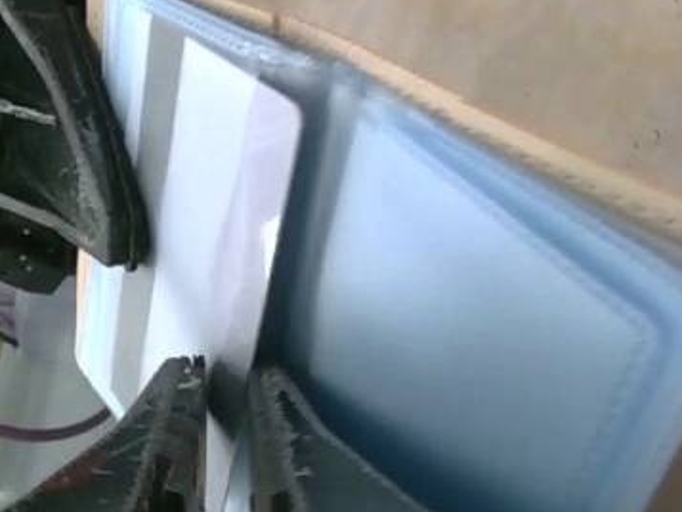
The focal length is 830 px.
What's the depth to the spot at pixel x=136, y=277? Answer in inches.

6.8 in

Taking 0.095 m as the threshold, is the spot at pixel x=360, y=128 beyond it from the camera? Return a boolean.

True

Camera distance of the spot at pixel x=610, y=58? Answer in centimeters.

26.2 cm

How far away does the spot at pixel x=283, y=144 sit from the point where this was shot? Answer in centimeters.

12.7 cm

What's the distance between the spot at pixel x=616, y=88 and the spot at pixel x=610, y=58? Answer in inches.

0.4 in

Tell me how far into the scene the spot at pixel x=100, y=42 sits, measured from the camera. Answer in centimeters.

17.1 cm

